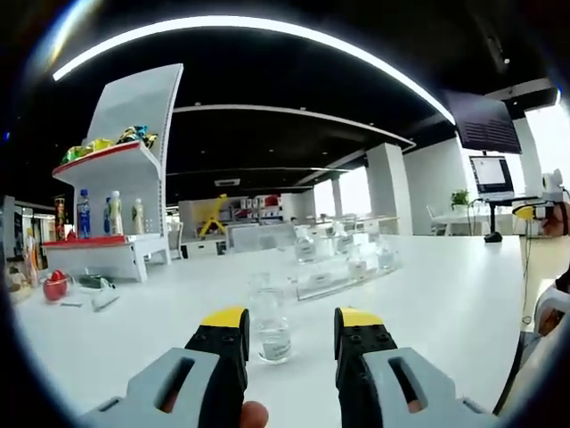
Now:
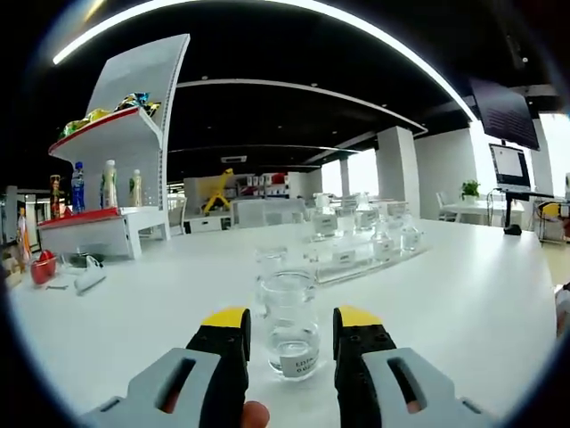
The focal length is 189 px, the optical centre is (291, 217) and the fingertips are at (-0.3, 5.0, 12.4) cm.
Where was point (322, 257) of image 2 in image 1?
[302, 278]
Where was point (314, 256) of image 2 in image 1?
[295, 278]
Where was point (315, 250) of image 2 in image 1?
[296, 273]
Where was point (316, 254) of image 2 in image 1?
[296, 276]
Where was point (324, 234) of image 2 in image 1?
[304, 260]
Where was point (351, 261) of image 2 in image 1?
[327, 281]
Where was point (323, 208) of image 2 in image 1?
[304, 237]
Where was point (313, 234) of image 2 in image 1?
[296, 260]
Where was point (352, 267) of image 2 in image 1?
[329, 286]
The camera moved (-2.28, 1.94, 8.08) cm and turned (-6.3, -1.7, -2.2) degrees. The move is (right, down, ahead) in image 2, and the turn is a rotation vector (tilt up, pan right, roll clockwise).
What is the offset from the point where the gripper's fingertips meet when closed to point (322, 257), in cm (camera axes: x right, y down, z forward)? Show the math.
Same point in image 1: (302, 278)
Lens distortion: small
Without the rotation = (302, 278) rotated by (6.3, 1.7, 2.2) degrees = (305, 256)
Parallax in x = 305 - 322 = -17 px
Pixels from centre = 305 - 291 = 14 px
Depth = (focal length * move right - pixels from centre * move ahead) / parallax = (189 * (-2.28) - 14 * 8.08) / (-17) = (-430.92 - 113.12) / (-17) = -544.04 / (-17) = 32.0 cm
Right of the camera: about 5.5 cm
Down from the camera: about 6.9 cm
Offset = (right, down, depth) - fingertips = (5.5, 6.9, 32.0) - (-0.3, 5.0, 12.4) = (5.8, 1.9, 19.6) cm
Would the fingertips close on that exact spot? no
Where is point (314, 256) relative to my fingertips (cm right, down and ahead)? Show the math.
Same point in image 1: (295, 278)
Lens distortion: too large to triangulate
Estimated depth: about 32.4 cm
Right of the camera: about 4.1 cm
Down from the camera: about 6.8 cm
Offset = (right, down, depth) - fingertips = (4.1, 6.8, 32.4) - (-0.3, 5.0, 12.4) = (4.4, 1.8, 20.0) cm
Would the fingertips close on that exact spot? no
